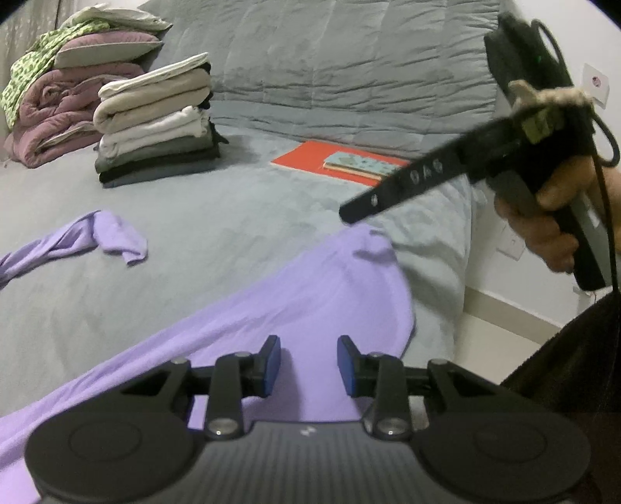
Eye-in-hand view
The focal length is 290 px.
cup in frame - No.
measured depth of the quilted grey backrest at (349, 69) - 51.5cm.
